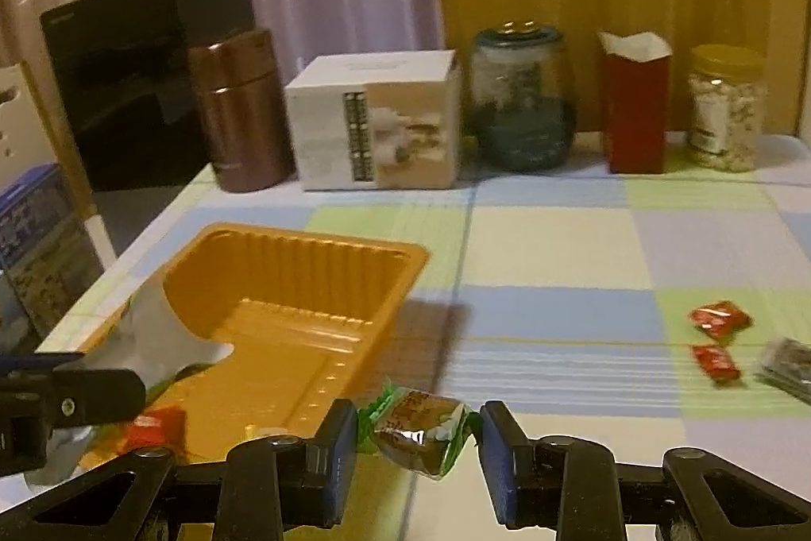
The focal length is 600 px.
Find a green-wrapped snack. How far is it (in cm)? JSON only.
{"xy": [420, 430], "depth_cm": 13.2}
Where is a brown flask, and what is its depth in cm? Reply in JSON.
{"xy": [241, 113], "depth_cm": 68.4}
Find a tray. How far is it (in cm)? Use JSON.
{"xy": [293, 272], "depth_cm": 50.3}
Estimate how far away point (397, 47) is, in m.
1.553
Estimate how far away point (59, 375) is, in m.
0.161
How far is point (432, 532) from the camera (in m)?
0.321
